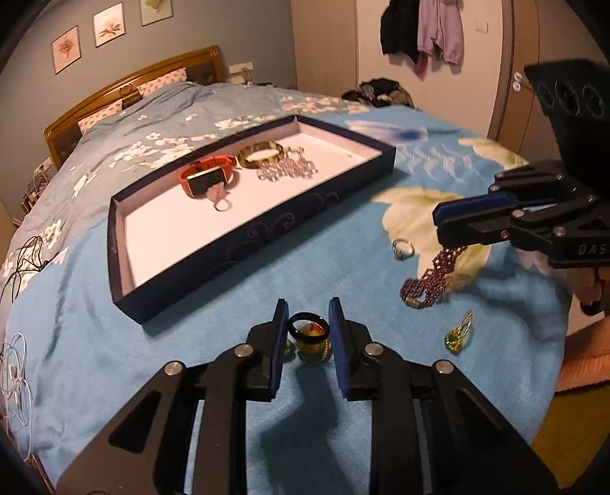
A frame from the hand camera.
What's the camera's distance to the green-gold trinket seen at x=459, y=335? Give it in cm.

11.8 cm

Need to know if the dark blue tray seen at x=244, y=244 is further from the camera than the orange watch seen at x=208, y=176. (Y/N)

N

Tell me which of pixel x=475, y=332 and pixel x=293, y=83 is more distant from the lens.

Pixel x=293, y=83

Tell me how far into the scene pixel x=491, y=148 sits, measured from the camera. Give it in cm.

31.9 cm

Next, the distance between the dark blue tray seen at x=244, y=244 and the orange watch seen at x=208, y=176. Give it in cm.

11.4 cm

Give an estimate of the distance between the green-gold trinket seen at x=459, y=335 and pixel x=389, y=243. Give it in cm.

9.0 cm

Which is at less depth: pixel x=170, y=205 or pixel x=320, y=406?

Pixel x=320, y=406

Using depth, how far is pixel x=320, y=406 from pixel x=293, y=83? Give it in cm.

290.6 cm

